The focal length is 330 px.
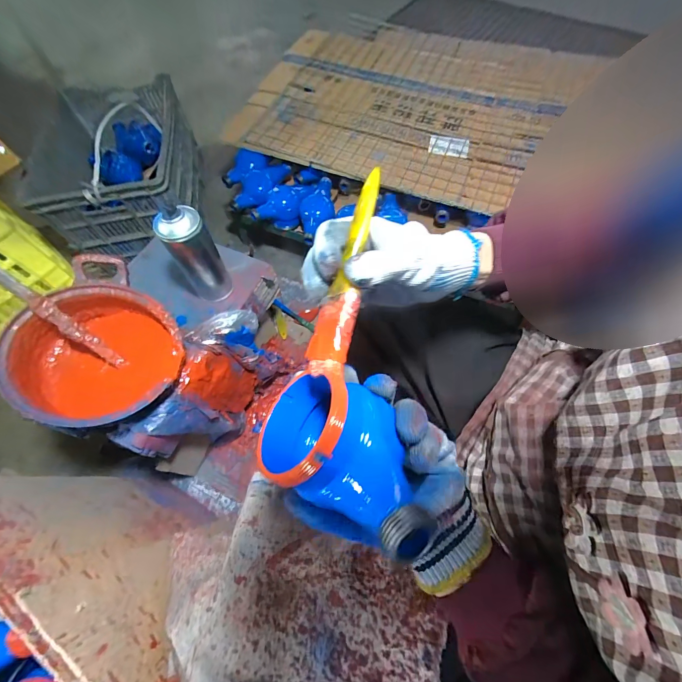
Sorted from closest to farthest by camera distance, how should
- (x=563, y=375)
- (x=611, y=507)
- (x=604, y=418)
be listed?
1. (x=611, y=507)
2. (x=604, y=418)
3. (x=563, y=375)

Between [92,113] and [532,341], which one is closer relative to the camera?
[532,341]

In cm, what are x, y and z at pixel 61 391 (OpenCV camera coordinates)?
(-40.3, 7.4, 49.4)

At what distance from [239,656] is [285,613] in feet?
0.138

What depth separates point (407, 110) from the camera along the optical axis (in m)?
0.952

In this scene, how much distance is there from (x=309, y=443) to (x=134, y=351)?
0.431 m

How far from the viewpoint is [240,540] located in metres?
0.336

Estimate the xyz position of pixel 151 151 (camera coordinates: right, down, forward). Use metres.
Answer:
(-0.509, -0.512, 0.918)

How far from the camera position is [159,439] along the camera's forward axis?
1.686ft

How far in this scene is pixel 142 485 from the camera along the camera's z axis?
0.610 meters

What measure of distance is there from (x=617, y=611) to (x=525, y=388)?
0.219 m

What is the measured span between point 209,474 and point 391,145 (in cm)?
92.3

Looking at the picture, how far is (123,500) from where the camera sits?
1.720 feet

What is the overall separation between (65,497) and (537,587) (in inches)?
21.54

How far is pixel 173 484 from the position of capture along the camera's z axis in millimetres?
716

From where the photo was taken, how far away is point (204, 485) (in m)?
0.719

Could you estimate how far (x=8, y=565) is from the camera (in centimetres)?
30.7

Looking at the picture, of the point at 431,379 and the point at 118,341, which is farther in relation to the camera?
the point at 118,341

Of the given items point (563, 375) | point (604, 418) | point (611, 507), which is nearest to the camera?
point (611, 507)

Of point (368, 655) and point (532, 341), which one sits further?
point (532, 341)

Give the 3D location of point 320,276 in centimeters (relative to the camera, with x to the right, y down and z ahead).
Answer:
(-1.5, -4.8, 24.9)

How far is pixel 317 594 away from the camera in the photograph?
294 millimetres

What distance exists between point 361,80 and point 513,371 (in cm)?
104.7
